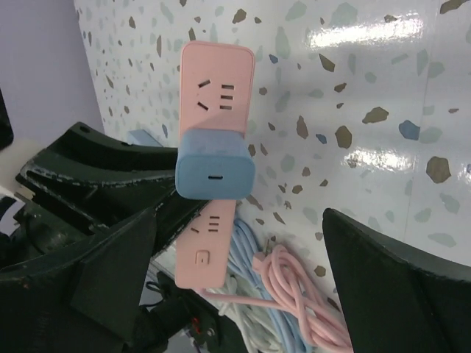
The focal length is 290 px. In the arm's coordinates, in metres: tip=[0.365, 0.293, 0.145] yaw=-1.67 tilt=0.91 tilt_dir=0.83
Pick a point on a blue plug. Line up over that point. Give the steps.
Blue plug: pixel (215, 169)
Spot straight below the gripper: (356, 160)
Error right in the image ≈ -0.018 m
Error up in the image ≈ 0.020 m, after correcting for the viewing angle (in raw pixels, the point is below the landing spot)
Image right, in the arm's axes = (cos(yaw), sin(yaw)) = (cos(-1.67), sin(-1.67)) = (-0.099, -0.995)
Image up, in the arm's axes = (-sin(yaw), cos(yaw)) = (0.995, -0.099)
Move = error right × image right + error up × image up = -0.018 × (-0.099, -0.995) + 0.020 × (0.995, -0.099) = (0.022, 0.016) m
New position = tip + move = (0.365, 0.293) + (0.022, 0.016) = (0.387, 0.309) m
Distance to move = √(0.022² + 0.016²) = 0.027 m
Lined up to begin with (within 0.02 m)? 0.027 ≥ 0.02, so no
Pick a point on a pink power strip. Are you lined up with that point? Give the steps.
Pink power strip: pixel (216, 76)
Spot straight below the gripper: (356, 160)
Error right in the image ≈ -0.045 m
Error up in the image ≈ 0.066 m
Image right, in the arm's axes = (cos(yaw), sin(yaw)) = (cos(-1.67), sin(-1.67)) = (-0.099, -0.995)
Image up, in the arm's axes = (-sin(yaw), cos(yaw)) = (0.995, -0.099)
Move = error right × image right + error up × image up = -0.045 × (-0.099, -0.995) + 0.066 × (0.995, -0.099) = (0.070, 0.038) m
New position = tip + move = (0.365, 0.293) + (0.070, 0.038) = (0.435, 0.331) m
Distance to move = √(0.070² + 0.038²) = 0.080 m
Lined up (within 0.02 m)? 0.080 ≥ 0.02, so no
